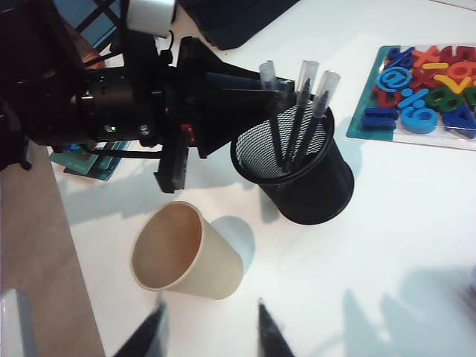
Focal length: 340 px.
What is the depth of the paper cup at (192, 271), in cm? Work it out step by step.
True size ≈ 10.0 cm
Endpoints: (146, 224), (219, 298)
Apparent size = √((219 − 146)² + (298 − 224)²) = 104 px
Depth = focal length × true size ÷ apparent size = 340 × 10.0 ÷ 104 = 32.7 cm
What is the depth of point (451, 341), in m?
0.240
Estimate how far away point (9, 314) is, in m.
0.477
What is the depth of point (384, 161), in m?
0.331
